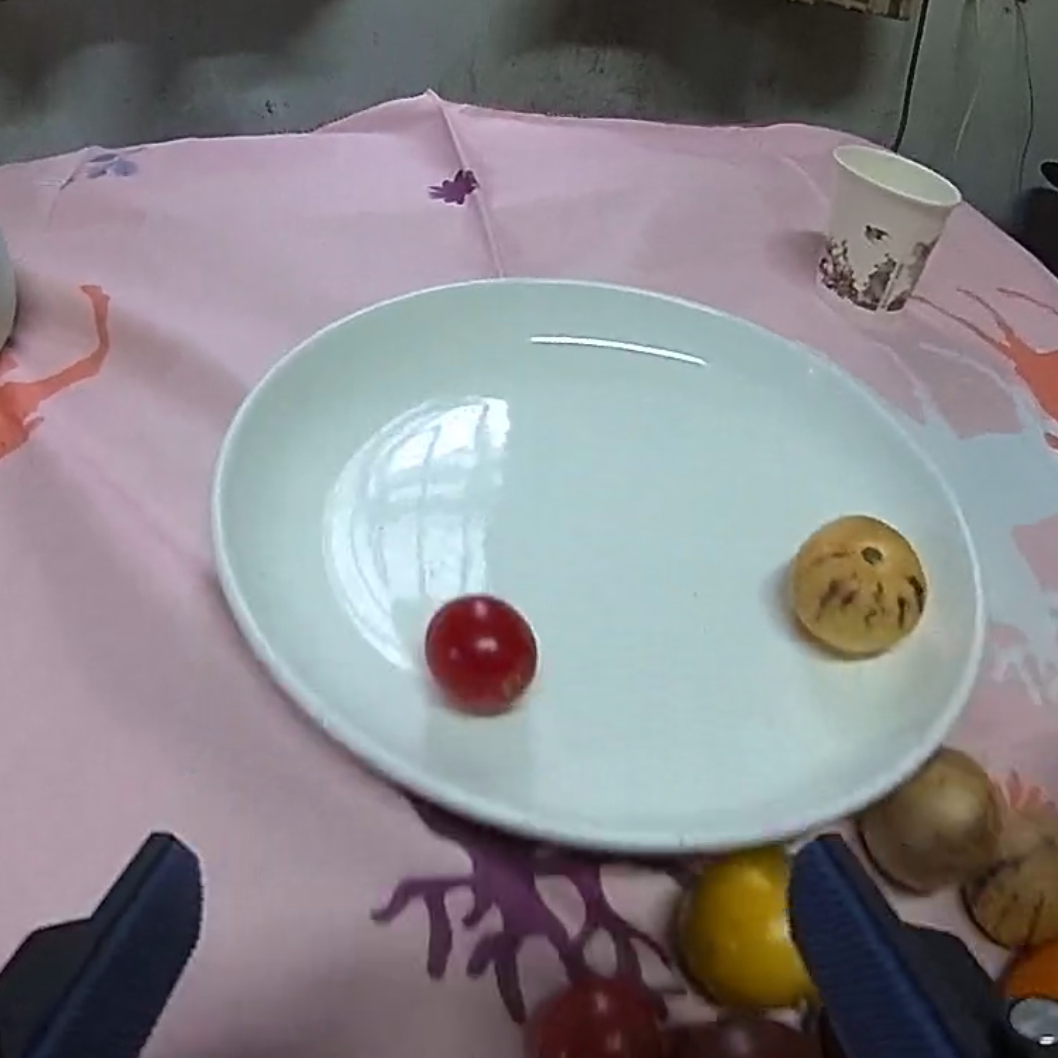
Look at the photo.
[request] After swapping the small red tomato at (x=478, y=638) with the paper cup, is the paper cup on the right or left side of the small red tomato at (x=478, y=638), as seen by the camera?
A: left
B: right
[reply] A
[request] Looking from the camera, where would a wedge on the paper cup stop it from drifting sideways into the small red tomato at (x=478, y=638), left or right?
A: right
B: left
[reply] B
[request] If the camera focused exactly on the dull yellow-brown fruit at (x=933, y=830), would the paper cup be blurred because it lies behind the focus or in front of the focus?
A: in front of the focus
B: behind the focus
[reply] B
[request] Is the claim 'the paper cup is nearer the camera than the dull yellow-brown fruit at (x=933, y=830)' true?
A: yes
B: no
[reply] B
